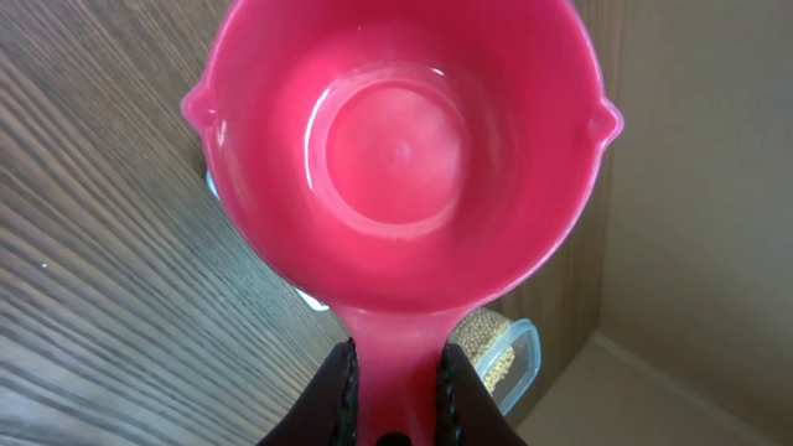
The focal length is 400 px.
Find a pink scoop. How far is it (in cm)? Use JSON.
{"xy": [405, 122], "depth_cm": 12.6}
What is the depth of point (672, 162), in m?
0.542
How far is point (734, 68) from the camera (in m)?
0.417
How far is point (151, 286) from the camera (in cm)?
24.8
